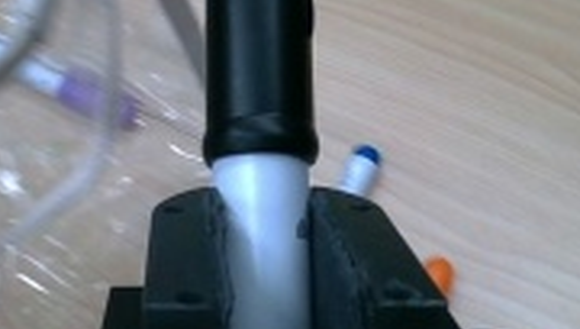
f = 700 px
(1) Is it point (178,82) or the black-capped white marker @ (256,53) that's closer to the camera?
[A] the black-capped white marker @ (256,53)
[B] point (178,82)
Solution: A
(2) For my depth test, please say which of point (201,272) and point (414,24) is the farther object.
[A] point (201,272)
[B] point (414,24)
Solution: B
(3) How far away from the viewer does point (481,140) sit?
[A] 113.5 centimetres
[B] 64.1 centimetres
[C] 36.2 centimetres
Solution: C
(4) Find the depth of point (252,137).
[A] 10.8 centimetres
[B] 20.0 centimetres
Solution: A
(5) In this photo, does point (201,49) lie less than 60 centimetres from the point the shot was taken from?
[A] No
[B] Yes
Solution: B
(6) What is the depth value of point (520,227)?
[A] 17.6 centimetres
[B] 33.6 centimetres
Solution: B
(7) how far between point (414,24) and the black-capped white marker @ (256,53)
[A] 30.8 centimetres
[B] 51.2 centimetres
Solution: A
